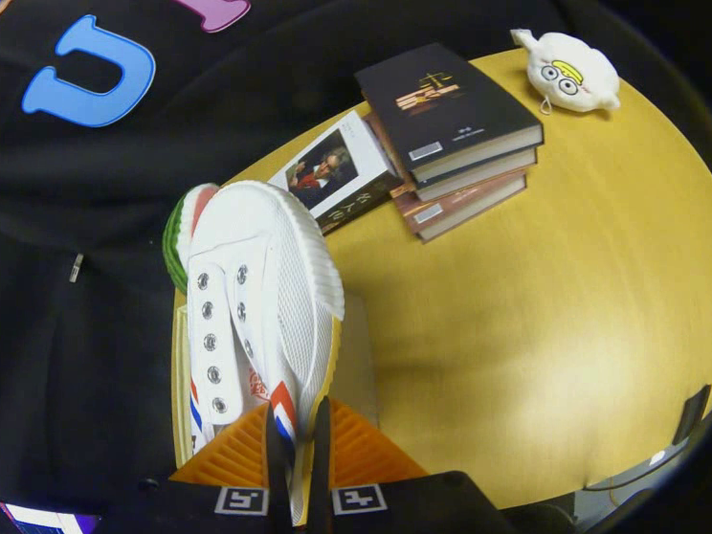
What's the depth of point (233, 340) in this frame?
13.0 centimeters.

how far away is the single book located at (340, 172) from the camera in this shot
It's 44.6 centimeters away.

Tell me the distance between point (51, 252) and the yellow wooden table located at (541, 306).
I'd say 137.9 centimeters.

